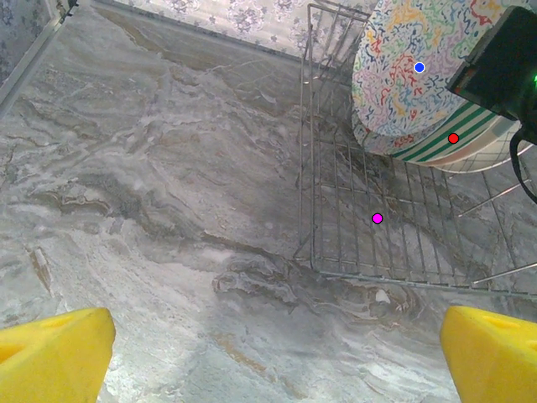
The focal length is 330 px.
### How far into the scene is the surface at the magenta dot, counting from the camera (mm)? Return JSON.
{"answer_mm": 501}

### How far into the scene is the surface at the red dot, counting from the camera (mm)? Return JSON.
{"answer_mm": 444}

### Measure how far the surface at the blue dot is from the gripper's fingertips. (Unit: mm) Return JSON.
{"answer_mm": 421}

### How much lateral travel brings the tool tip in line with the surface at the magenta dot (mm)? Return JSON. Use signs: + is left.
{"left_mm": -155}

